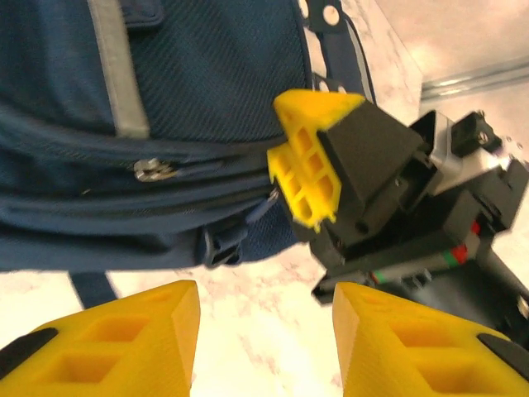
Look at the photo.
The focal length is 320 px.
In which lateral direction, left or right, does the backpack located at 140,126 sit relative to the gripper?
Left
Depth of the backpack located at 140,126 from the viewer?
11.4 centimeters
wrist cam: the backpack located at 140,126 above or below the jaws' center line, how far
Up 3.8 centimeters
